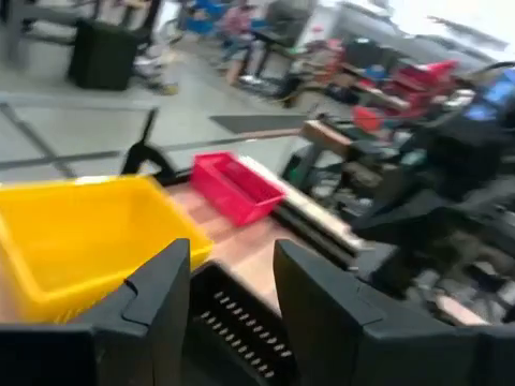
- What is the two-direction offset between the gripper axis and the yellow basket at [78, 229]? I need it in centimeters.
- 13 cm to the left, 8 cm down
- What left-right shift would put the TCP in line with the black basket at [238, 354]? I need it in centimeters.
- 2 cm to the right
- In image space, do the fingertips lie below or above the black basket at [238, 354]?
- above
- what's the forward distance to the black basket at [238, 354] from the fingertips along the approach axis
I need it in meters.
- 0.14 m
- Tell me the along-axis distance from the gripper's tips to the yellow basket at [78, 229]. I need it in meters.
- 0.19 m
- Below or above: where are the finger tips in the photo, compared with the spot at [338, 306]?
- above
